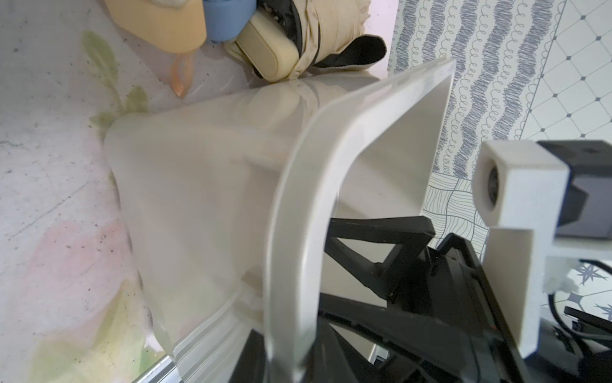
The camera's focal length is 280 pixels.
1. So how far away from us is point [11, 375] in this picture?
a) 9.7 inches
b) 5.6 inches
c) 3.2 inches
b
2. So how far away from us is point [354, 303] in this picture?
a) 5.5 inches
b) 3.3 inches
a
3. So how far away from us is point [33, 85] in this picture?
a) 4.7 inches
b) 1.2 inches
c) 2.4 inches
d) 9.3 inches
a
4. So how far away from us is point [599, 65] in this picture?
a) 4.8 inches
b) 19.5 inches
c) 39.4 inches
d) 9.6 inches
b
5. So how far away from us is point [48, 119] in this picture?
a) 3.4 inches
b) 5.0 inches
b
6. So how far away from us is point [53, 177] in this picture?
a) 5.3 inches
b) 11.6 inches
a
